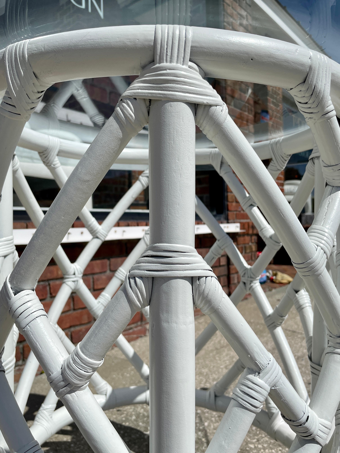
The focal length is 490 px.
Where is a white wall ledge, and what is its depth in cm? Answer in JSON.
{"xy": [113, 234], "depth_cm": 278.0}
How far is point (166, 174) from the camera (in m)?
0.918
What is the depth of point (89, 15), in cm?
96.7
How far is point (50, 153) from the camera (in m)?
1.554
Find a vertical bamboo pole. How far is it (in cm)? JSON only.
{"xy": [316, 315], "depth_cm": 120.3}
